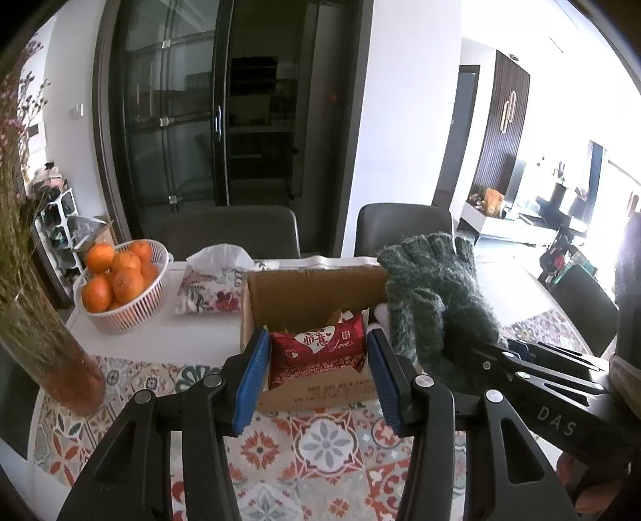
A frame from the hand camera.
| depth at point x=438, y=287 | 14.5 cm |
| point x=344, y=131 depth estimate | 121.7 cm |
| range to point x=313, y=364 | 11.5 cm |
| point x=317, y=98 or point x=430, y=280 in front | point x=430, y=280 |
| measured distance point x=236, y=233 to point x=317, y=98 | 114.3 cm |
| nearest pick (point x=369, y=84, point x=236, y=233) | point x=236, y=233 |
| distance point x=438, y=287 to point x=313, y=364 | 9.3 cm |
